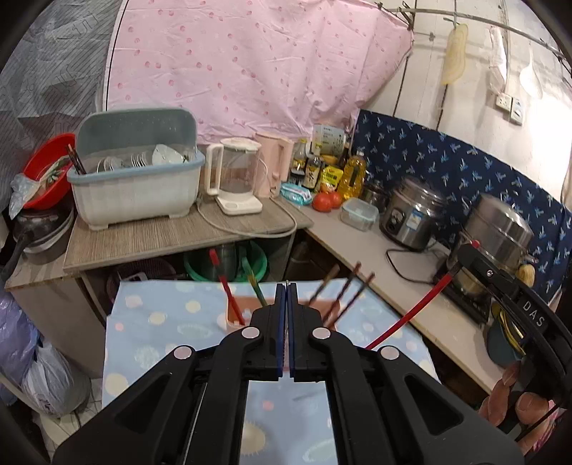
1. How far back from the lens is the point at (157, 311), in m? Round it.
around 0.40 m
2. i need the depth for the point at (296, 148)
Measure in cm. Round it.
around 109 cm
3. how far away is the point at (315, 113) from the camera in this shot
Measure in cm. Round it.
around 104 cm
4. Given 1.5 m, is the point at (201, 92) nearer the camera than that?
yes
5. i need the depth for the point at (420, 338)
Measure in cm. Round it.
around 48 cm
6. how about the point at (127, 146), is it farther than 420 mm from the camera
yes
